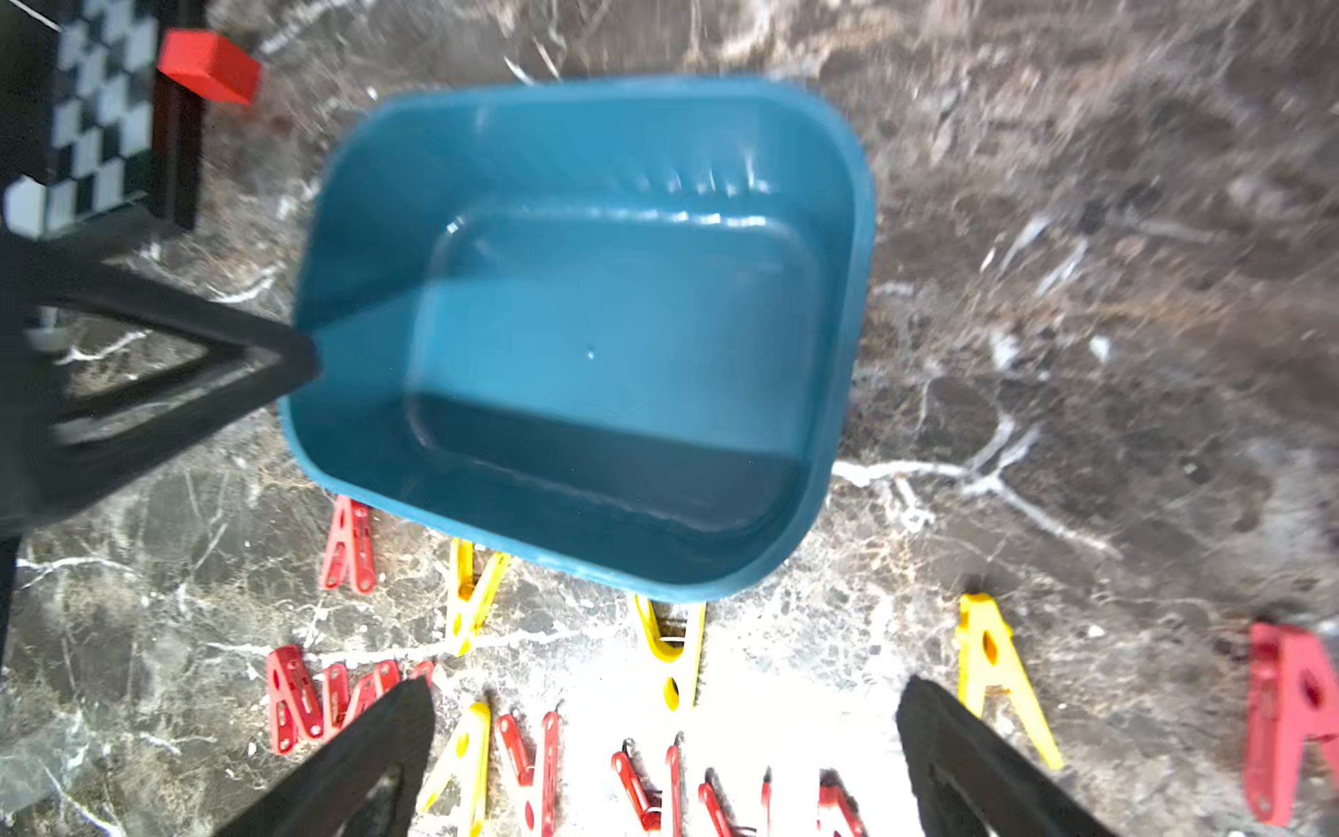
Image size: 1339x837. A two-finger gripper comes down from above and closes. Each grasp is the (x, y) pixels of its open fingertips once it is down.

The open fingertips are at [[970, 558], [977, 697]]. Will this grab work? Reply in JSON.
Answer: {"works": false, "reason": "slips"}

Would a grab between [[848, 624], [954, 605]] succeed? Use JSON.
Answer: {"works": false, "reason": "finger_hits_object"}

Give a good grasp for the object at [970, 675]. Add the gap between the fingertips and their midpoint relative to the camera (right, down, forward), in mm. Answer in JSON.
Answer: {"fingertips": [[911, 649], [1041, 603]], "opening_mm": 48, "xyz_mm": [119, 70, 179]}

